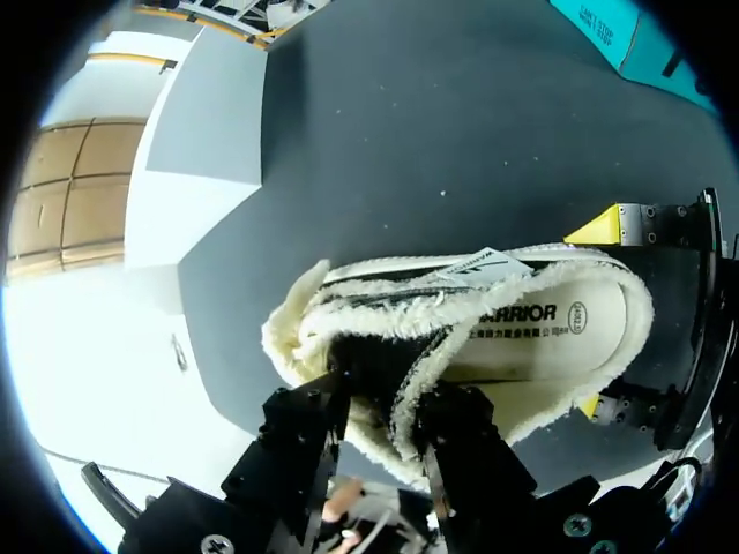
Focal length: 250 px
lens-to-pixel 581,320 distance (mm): 96
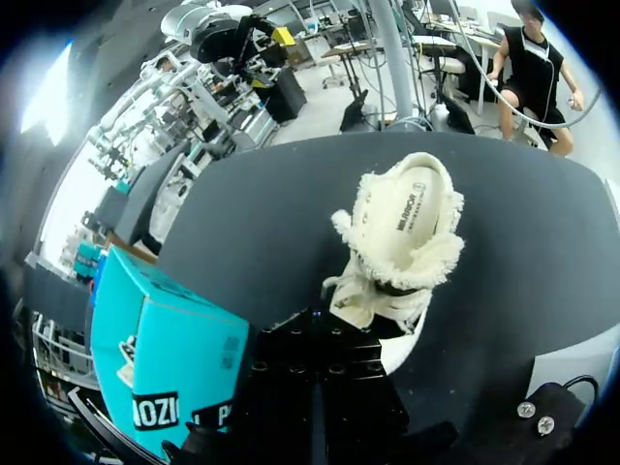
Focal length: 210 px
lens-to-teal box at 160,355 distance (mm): 131
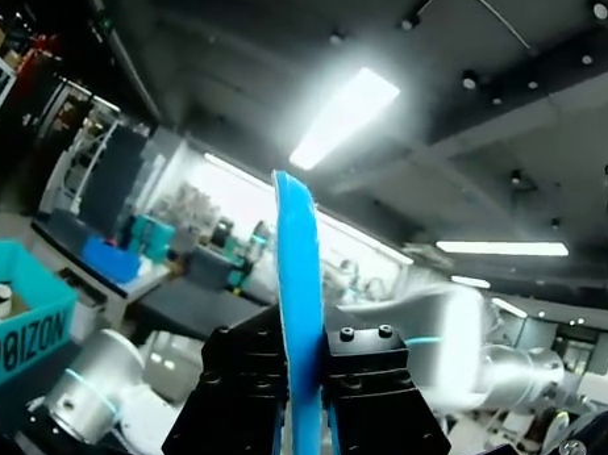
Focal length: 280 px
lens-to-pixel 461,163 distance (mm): 2680
